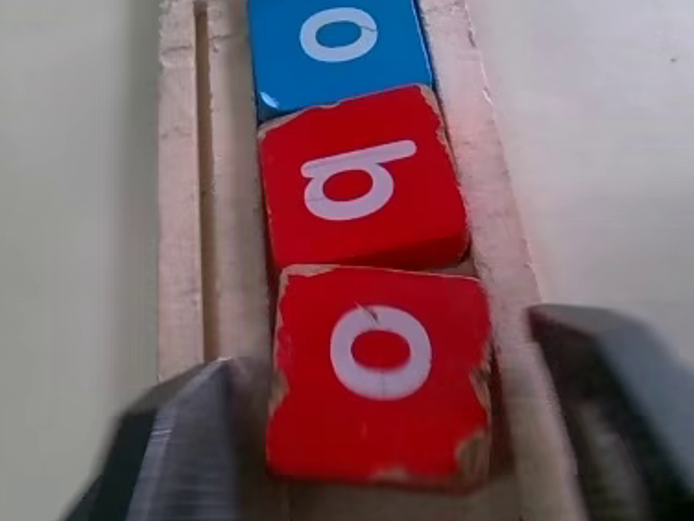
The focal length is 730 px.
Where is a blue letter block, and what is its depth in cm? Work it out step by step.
Position in the image: (335, 39)
Edges: (254, 56), (418, 21)
Apparent span = √((418 - 254)² + (56 - 21)²) = 168 px
Physical span ≈ 3.1 cm
Distance from the camera = focal length × physical span / apparent span = 730 × 3.1 / 168 = 13.5 cm
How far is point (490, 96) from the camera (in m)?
0.135
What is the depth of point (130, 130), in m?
0.142
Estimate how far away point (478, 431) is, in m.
0.097
